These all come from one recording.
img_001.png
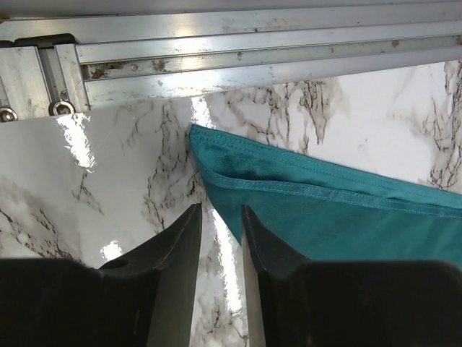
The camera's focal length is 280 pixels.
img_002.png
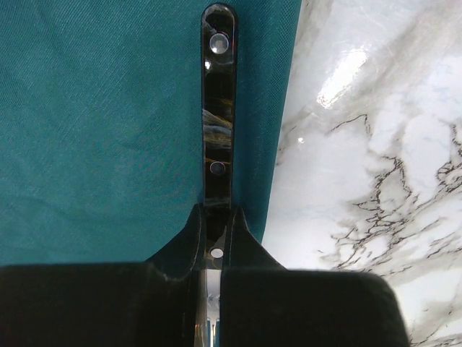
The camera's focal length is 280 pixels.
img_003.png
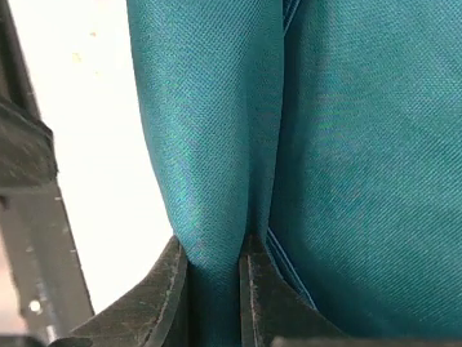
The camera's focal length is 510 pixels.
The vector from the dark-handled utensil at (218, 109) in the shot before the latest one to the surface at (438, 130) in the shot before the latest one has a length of 91 millimeters.
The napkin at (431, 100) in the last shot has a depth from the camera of 102 millimeters.
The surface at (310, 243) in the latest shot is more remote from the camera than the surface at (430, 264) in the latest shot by 24 millimeters.
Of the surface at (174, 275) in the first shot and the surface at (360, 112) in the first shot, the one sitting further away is the surface at (360, 112) in the first shot.
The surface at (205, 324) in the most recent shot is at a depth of 122 millimeters.
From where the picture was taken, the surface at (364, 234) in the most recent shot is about 120 millimeters away.
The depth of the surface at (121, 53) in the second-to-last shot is 110 millimeters.
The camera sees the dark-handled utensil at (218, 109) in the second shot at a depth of 103 millimeters.
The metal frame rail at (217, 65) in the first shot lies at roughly 178 millimeters from the camera.
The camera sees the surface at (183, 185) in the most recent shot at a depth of 117 millimeters.
